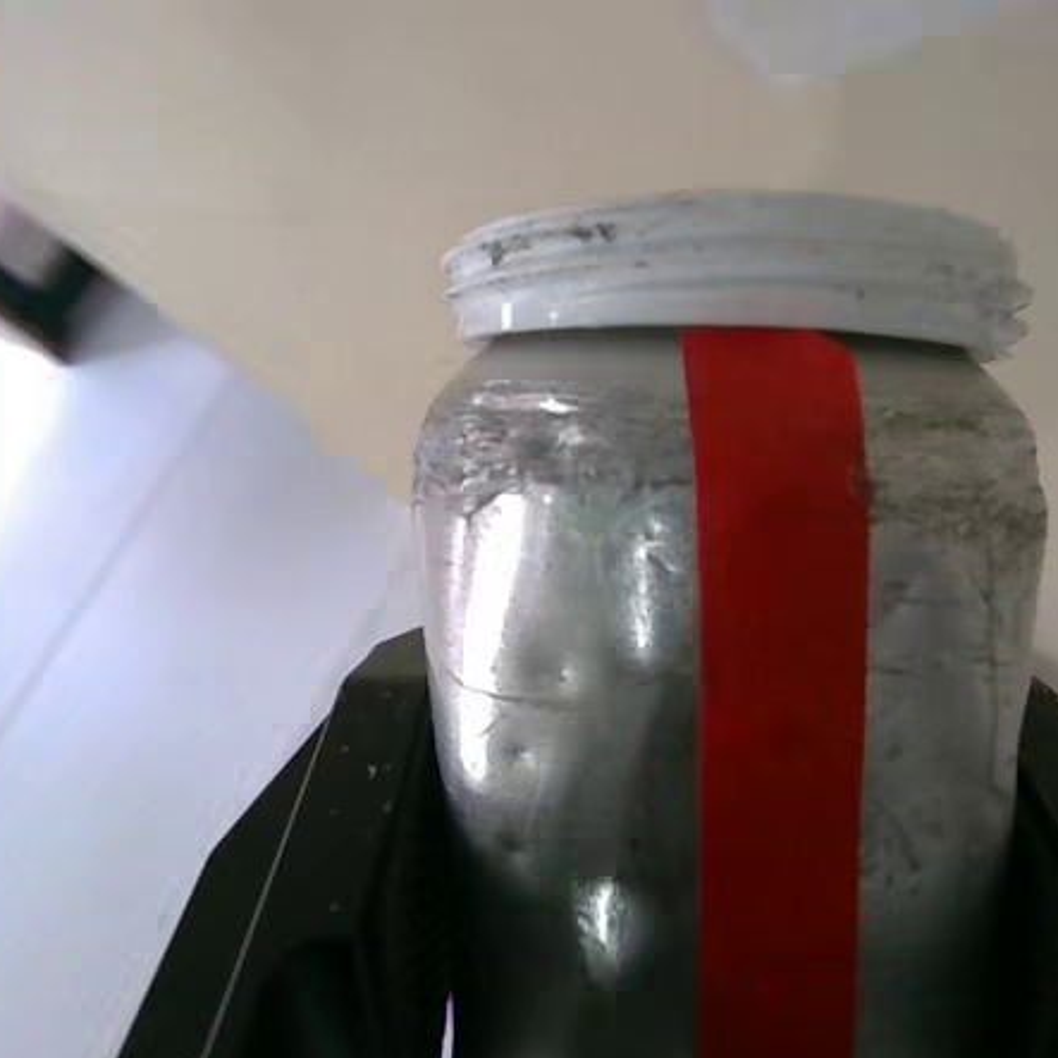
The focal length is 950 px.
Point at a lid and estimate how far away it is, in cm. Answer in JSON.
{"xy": [825, 261], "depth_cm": 6.0}
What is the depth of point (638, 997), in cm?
6.1
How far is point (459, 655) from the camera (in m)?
0.06
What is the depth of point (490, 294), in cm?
6.7
